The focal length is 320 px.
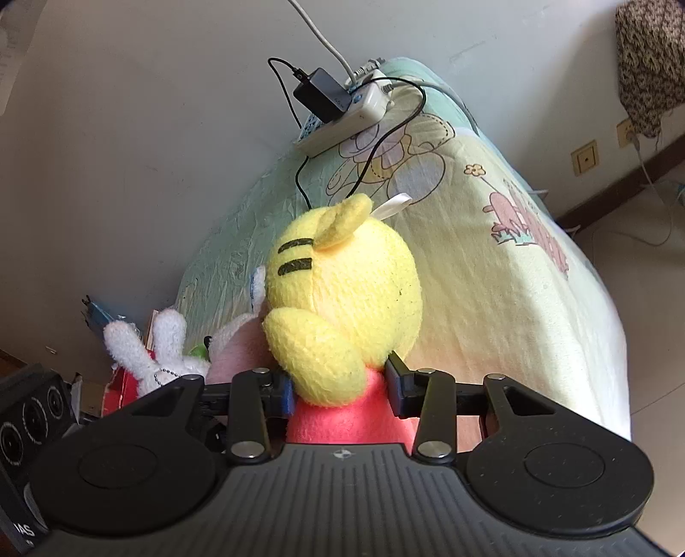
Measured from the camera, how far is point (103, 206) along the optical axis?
0.64 meters

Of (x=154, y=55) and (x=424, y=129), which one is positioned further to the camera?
(x=154, y=55)

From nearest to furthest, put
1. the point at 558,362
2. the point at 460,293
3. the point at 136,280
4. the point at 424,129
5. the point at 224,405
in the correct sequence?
the point at 224,405, the point at 558,362, the point at 460,293, the point at 424,129, the point at 136,280

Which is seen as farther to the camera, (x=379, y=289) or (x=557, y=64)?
(x=557, y=64)

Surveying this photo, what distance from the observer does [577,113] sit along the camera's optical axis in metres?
0.51

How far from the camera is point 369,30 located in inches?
16.24

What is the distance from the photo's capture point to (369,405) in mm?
114

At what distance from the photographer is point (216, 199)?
67.8 centimetres

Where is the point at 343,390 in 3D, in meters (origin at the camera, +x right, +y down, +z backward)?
(0.000, 0.039, -0.105)

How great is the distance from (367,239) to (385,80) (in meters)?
0.34

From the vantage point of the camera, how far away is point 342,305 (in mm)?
118

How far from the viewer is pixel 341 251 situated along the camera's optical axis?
0.13 meters

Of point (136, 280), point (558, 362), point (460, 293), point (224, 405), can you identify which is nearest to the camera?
point (224, 405)

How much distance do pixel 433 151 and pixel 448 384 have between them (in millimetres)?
247

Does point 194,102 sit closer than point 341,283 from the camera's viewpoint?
No

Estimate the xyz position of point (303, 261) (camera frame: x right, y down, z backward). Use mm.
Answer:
(-16, -6, -125)

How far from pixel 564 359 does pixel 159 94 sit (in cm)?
68.6

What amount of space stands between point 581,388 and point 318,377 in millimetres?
138

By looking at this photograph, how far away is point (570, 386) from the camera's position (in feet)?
0.42

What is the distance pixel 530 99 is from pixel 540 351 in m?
0.61

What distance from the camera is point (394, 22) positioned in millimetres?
399

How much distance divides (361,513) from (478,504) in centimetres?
2.0

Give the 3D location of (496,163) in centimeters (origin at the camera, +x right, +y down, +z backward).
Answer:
(13.7, -10.2, -25.0)
